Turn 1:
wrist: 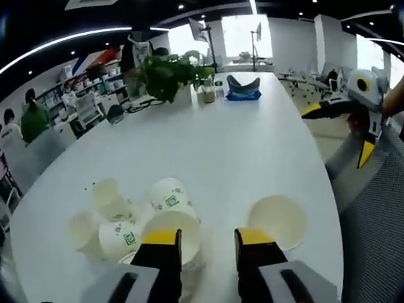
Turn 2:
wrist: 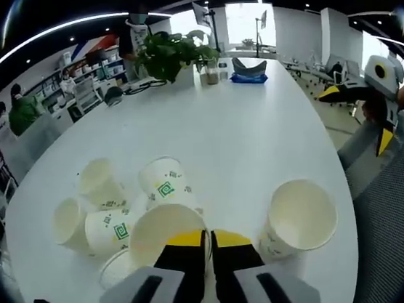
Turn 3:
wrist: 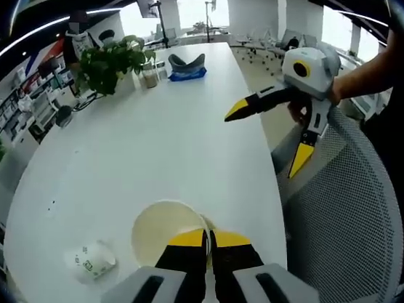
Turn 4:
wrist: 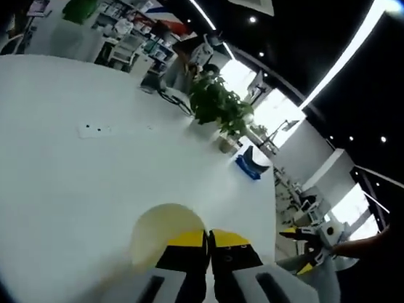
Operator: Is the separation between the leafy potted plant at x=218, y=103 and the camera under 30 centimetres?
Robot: no
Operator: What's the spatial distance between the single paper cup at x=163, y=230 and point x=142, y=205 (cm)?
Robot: 18.2 centimetres
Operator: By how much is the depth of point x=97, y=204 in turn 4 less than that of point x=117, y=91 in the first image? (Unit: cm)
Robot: 437.8 centimetres
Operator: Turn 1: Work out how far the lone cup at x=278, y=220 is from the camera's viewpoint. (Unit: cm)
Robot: 14.0 centimetres
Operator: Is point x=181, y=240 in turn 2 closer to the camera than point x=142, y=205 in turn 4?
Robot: yes
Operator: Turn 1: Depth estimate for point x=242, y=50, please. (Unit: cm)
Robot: 441.1 centimetres
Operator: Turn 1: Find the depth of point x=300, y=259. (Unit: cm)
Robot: 14.6 centimetres
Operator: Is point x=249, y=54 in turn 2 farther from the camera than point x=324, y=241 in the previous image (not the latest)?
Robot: yes
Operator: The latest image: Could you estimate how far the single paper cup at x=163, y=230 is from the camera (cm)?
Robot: 10.7 centimetres
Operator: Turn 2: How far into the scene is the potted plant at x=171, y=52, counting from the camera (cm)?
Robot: 51.6 centimetres
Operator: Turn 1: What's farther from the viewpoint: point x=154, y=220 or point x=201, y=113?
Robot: point x=201, y=113
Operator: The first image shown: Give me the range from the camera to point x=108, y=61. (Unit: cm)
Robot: 433.8 centimetres
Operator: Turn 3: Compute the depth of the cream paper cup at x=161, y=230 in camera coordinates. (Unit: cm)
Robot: 11.6 centimetres
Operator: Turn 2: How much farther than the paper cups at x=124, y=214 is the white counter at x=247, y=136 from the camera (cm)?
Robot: 17.5 centimetres
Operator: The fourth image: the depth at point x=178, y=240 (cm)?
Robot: 8.7 centimetres
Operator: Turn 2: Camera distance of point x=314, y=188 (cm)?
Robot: 11.7 centimetres
